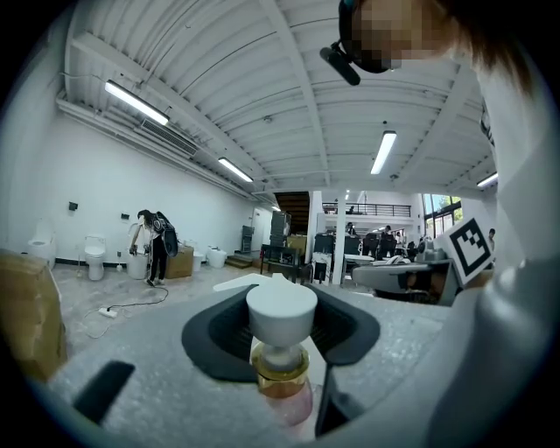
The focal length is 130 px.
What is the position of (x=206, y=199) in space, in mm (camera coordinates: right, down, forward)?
(-2244, -602, 3677)

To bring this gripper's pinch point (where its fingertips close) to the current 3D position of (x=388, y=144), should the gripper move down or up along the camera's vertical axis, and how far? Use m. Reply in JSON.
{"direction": "up", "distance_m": 1.195}

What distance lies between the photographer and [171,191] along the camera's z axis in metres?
2.696

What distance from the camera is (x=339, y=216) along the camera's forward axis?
348.8cm

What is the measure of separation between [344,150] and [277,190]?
8.272ft

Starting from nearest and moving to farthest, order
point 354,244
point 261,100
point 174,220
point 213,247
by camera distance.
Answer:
point 261,100 → point 174,220 → point 354,244 → point 213,247

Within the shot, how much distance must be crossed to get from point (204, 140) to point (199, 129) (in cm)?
32.8

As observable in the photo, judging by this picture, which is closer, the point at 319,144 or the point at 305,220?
the point at 319,144

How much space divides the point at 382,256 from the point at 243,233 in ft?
16.229

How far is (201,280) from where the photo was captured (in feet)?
7.900

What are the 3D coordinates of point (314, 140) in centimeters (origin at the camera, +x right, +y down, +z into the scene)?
(65.3, -148.7, 220.1)

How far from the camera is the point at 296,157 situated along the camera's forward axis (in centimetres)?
283.7

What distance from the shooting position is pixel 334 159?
267.3 cm

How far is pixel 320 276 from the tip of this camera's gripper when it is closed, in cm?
325.8

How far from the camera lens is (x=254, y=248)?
613.6 cm

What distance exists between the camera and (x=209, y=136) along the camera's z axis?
224.6 cm

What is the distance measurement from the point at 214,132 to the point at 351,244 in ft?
13.883

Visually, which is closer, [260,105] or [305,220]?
[260,105]

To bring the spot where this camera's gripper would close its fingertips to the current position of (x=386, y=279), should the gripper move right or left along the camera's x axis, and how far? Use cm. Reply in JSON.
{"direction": "right", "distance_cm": 15.3}

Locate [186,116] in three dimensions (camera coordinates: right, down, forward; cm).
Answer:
(-145.1, -161.1, 147.4)

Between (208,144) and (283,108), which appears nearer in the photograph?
(283,108)

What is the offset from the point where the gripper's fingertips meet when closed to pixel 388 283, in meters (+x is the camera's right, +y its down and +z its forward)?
(0.156, 0.042, 0.042)

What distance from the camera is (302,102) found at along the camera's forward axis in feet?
4.747

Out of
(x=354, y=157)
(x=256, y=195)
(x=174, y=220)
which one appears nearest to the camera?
(x=354, y=157)

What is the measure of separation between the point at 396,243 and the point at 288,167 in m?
3.959

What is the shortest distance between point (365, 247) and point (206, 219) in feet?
16.199

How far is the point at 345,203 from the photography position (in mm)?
3513
